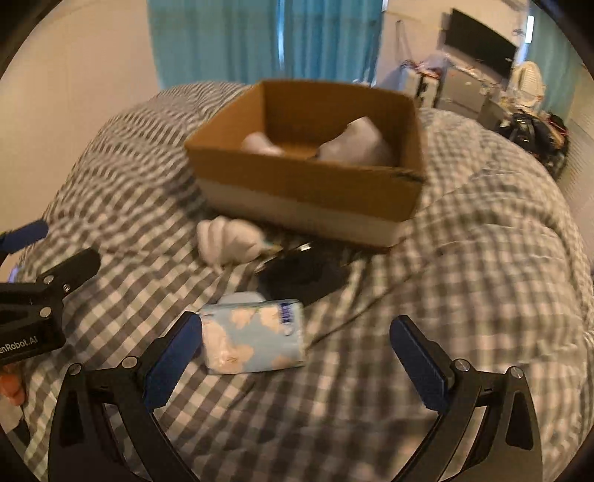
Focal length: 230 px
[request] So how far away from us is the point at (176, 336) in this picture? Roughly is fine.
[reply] The point at (176, 336) sits about 3 inches away.
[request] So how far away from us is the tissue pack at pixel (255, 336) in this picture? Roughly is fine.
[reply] The tissue pack at pixel (255, 336) sits about 6 inches away.
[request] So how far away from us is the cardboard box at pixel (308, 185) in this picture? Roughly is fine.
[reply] The cardboard box at pixel (308, 185) sits about 7 inches away.
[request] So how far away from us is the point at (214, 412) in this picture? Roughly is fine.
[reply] The point at (214, 412) sits about 5 inches away.
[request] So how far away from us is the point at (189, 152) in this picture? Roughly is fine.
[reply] The point at (189, 152) sits about 7 inches away.
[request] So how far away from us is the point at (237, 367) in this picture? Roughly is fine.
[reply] The point at (237, 367) sits about 6 inches away.
